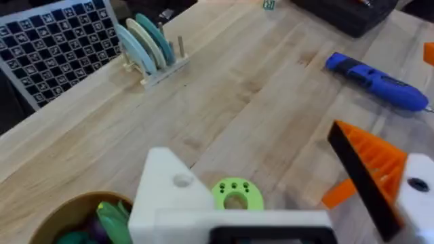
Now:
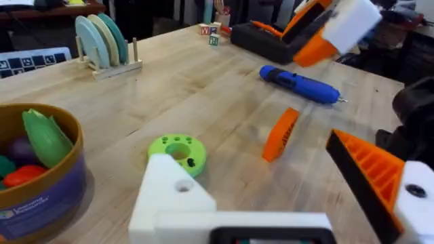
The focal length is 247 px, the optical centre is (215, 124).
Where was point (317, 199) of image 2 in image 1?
out of view
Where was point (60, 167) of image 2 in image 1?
out of view
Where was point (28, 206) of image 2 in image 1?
out of view
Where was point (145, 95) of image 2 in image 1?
[196, 109]
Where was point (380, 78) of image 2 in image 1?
out of view
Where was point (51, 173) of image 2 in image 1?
out of view
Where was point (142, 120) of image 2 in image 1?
[197, 149]
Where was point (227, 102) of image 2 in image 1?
[285, 115]
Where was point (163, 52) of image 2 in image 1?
[210, 31]
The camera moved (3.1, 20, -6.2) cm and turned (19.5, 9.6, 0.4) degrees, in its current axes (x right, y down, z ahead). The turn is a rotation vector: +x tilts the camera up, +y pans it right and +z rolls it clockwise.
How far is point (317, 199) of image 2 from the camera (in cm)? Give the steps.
Same point in image 1: out of view, so can't triangulate
Depth ≈ 36.6 cm
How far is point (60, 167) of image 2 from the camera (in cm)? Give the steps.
Same point in image 1: out of view, so can't triangulate
Depth ≈ 22.6 cm
